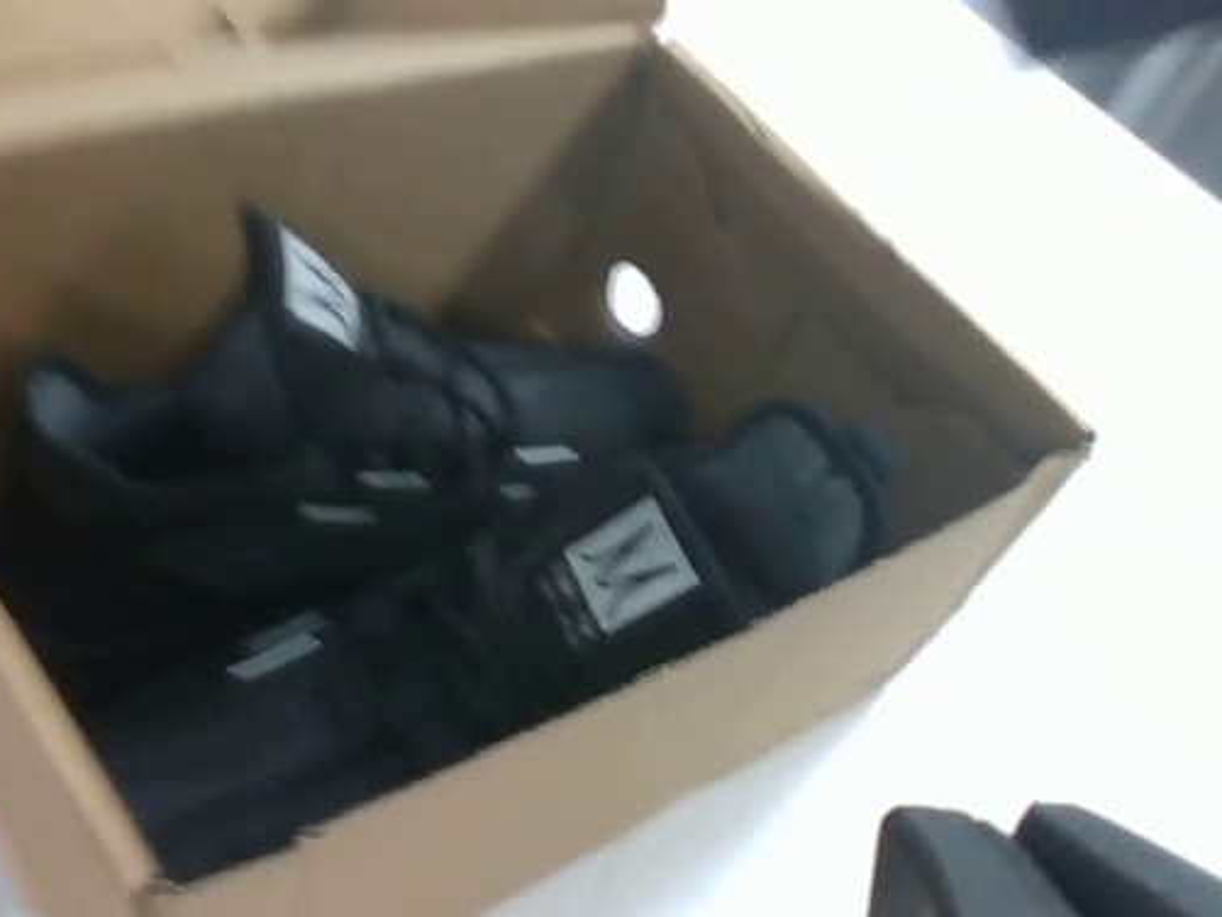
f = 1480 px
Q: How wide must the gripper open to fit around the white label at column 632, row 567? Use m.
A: About 0.029 m across.
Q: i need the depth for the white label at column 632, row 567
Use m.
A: Roughly 0.390 m from the viewpoint.
